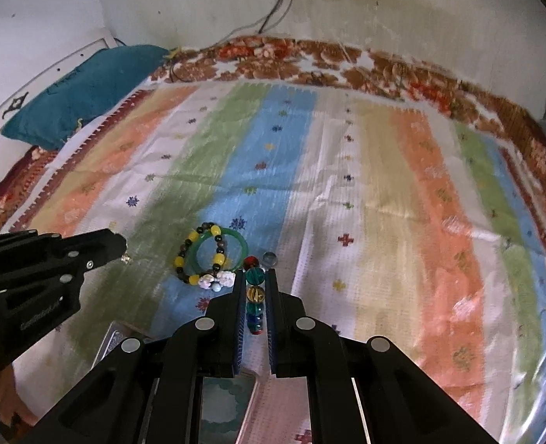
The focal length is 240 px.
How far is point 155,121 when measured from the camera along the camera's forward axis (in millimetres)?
497

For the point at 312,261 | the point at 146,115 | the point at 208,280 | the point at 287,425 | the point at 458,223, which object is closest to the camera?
the point at 287,425

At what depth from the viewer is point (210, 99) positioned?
0.543 meters

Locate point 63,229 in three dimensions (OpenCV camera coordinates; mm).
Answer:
(-376, 14, 308)

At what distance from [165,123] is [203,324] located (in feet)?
1.770

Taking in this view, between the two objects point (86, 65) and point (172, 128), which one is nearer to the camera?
point (172, 128)

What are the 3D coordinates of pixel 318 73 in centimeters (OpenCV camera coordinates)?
(14.5, -44.8, 61.9)

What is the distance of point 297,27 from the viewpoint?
660 millimetres

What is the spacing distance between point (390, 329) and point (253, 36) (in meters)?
0.981

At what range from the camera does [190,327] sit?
0.073 m

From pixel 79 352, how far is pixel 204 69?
843 mm

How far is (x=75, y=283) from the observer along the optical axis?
90 mm

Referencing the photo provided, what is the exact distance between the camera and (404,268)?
26.6 cm

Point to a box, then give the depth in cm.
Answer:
(229, 407), 17.9 cm

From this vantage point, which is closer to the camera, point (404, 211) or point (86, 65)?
point (404, 211)

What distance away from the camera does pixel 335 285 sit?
0.260m

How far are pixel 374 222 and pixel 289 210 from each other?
118 millimetres

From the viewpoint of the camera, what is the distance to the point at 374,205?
0.325 m

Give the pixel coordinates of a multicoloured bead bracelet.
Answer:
[256,290]
